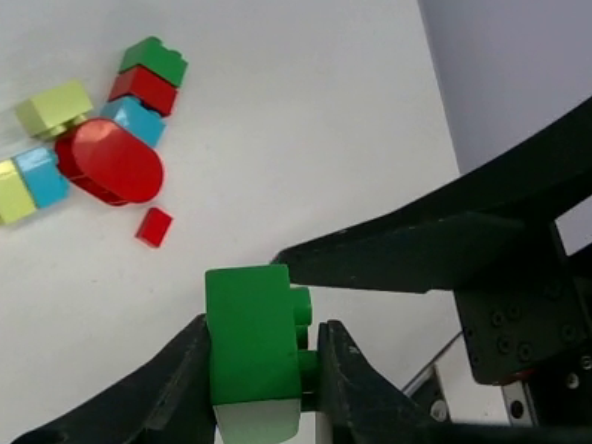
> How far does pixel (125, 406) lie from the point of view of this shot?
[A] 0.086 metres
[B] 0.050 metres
A
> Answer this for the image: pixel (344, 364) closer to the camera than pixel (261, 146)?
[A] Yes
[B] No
A
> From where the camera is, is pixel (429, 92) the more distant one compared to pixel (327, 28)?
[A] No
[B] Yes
B
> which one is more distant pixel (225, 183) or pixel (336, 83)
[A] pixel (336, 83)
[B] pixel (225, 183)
A
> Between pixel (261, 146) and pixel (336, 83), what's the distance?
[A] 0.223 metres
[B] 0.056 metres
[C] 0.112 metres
C
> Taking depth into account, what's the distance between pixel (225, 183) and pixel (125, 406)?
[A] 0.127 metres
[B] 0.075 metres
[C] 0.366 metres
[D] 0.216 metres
C
